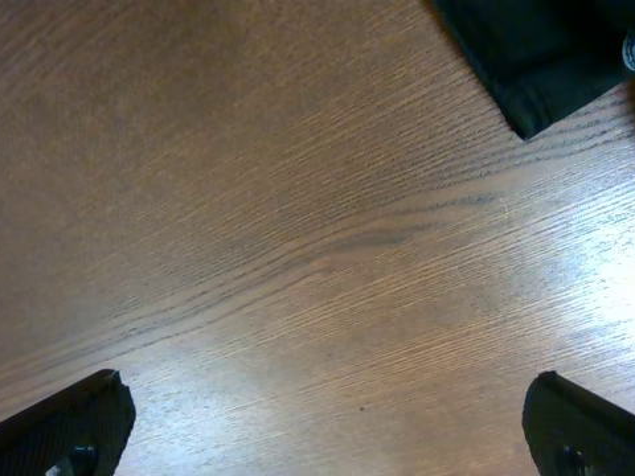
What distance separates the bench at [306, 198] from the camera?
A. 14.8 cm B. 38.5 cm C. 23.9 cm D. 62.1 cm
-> C
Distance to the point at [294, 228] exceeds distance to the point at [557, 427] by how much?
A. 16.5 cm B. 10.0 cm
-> A
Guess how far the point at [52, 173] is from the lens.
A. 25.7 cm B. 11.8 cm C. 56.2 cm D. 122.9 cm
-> A
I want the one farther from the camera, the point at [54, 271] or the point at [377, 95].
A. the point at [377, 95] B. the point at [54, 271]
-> B
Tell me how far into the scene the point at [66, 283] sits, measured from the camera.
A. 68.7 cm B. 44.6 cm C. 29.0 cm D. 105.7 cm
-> C
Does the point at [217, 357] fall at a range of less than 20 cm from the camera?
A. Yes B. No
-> B
